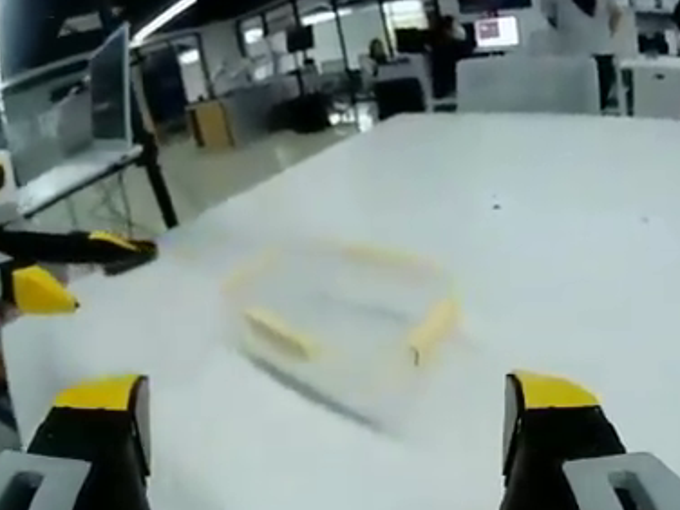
Question: The spot at pixel (169, 93) and the spot at pixel (188, 467): which of them is farther from the lens?
Answer: The spot at pixel (169, 93)

Question: What distance separates the spot at pixel (176, 28) from the camera? Roughly is fine.
Answer: 4.6 metres

Question: How much distance lies between the spot at pixel (176, 28) and the spot at pixel (28, 404), point to point? Roughly is fine.
Answer: 5.9 metres

